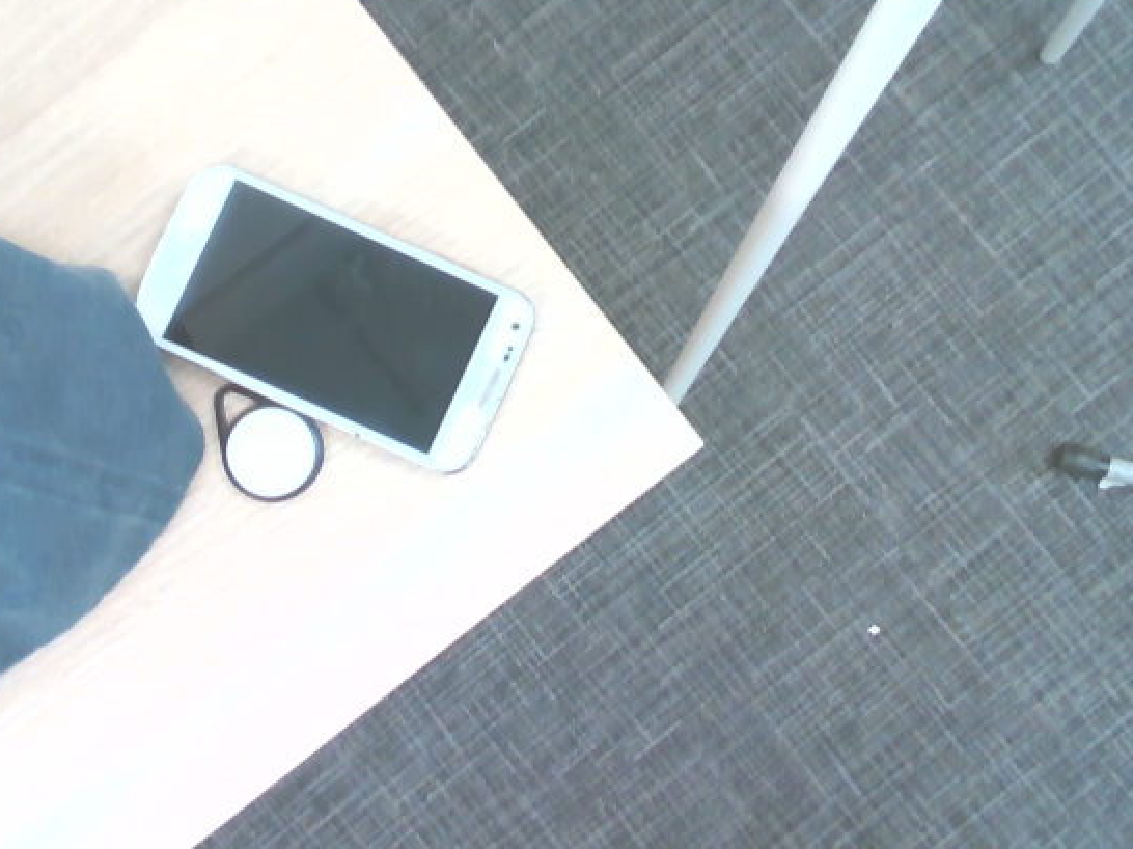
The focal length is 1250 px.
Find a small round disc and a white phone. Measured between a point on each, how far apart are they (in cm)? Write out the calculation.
Small round disc: pixel (270, 455), depth ≈ 48.6 cm
White phone: pixel (339, 318), depth ≈ 48.4 cm
Gap in the image plane ≈ 5.9 cm
Depth gap = 48.6 - 48.4 = 0.2 cm
Total distance = √(gap in the image plane² + depth gap²) = √(5.9² + 0.2²) = 5.9 cm
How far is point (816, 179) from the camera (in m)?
0.63
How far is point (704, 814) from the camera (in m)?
1.25
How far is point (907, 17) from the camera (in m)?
0.47
